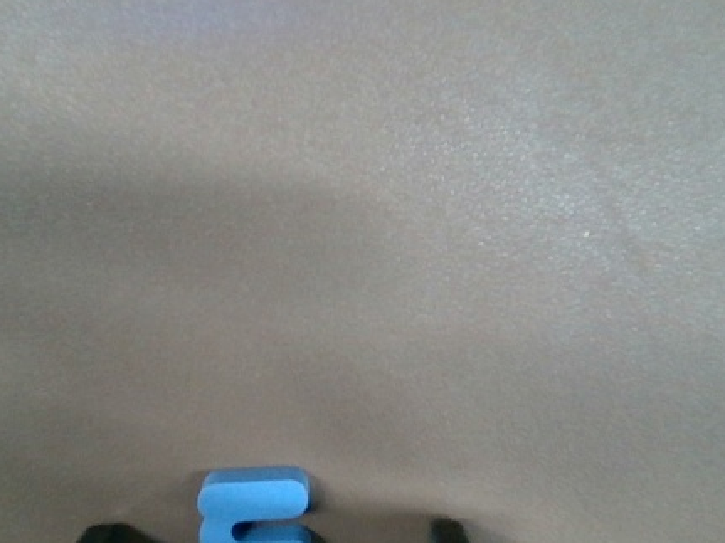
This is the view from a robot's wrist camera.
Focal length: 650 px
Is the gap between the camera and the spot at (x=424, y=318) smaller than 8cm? no
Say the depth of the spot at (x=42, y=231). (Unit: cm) 13.4
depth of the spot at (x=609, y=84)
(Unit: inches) 5.6
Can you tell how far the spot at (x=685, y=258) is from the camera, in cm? 14.8
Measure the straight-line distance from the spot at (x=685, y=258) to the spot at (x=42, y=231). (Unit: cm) 13.9
